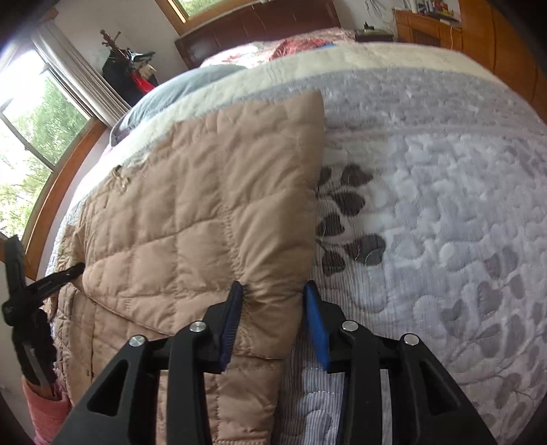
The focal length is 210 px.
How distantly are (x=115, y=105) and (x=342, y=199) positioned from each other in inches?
83.16

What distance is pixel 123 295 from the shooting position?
0.15 m

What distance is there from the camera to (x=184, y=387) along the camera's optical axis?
46 mm

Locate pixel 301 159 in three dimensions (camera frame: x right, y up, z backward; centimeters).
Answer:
(1.7, 4.6, -12.4)

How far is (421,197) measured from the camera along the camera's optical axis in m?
0.12

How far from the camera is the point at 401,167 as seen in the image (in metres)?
0.13

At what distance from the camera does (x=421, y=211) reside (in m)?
0.12

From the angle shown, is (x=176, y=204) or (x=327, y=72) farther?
(x=327, y=72)

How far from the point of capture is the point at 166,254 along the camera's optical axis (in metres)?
0.15

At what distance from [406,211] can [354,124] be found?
10.2 cm

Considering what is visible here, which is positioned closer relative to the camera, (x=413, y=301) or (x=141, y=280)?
(x=413, y=301)

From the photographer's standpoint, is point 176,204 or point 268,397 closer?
point 268,397

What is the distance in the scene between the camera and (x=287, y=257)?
11.3 cm

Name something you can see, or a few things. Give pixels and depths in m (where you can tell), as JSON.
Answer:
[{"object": "quilt", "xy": [427, 205], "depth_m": 0.114}, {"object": "jacket", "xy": [191, 192], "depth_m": 0.156}, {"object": "coat stand", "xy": [129, 64]}, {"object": "pink sleeve", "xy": [44, 411]}, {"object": "window", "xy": [30, 136]}]

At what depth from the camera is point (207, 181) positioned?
152mm

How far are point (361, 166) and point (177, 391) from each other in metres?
0.17

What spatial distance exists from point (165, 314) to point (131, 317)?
0.154 feet

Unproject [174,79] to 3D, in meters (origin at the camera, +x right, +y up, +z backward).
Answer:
(-0.436, 0.676, -0.667)
